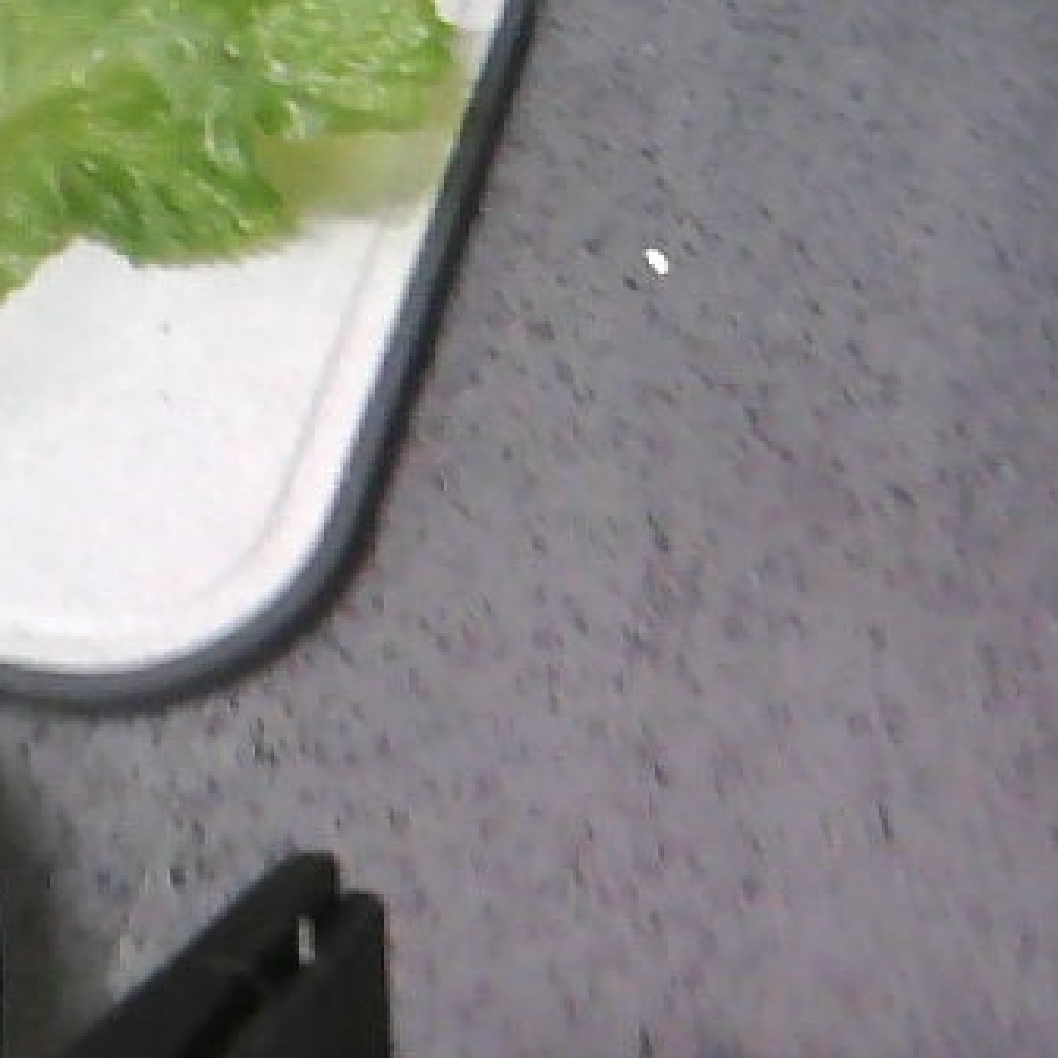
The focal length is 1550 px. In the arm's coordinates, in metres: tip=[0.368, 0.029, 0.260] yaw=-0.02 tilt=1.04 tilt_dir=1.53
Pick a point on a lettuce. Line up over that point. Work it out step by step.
Lettuce: pixel (86, 111)
Going straight down, the gripper lands: below the picture
Gap right in the picture ≈ -0.139 m
Gap up in the picture ≈ 0.243 m
Picture right, in the arm's axes = (cos(yaw), sin(yaw)) = (cos(-0.02), sin(-0.02)) = (1.000, -0.020)
Picture up, in the arm's axes = (-sin(yaw), cos(yaw)) = (0.020, 1.000)
Move = gap right * picture right + gap up * picture up = -0.139 * (1.000, -0.020) + 0.243 * (0.020, 1.000) = (-0.134, 0.246) m
Goal = tip + move = (0.368, 0.029) + (-0.134, 0.246) = (0.234, 0.275) m
Distance to move = sqrt((-0.134)^2 + 0.246^2) = 0.280 m
Lined up before moving (within 0.02 m)? 0.280 >= 0.02, so no
